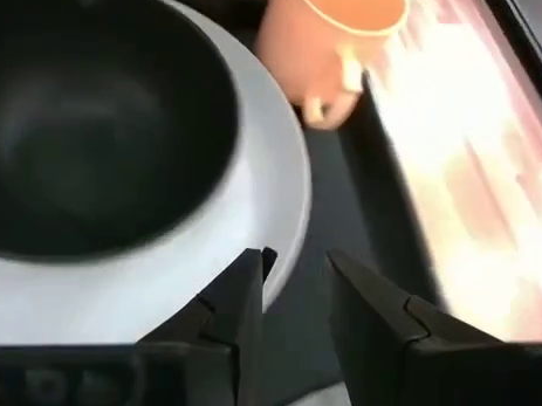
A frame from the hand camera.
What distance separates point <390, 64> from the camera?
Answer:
36.9 cm
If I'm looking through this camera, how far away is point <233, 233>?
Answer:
24.5 cm
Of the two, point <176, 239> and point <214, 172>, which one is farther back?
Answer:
Point <176, 239>
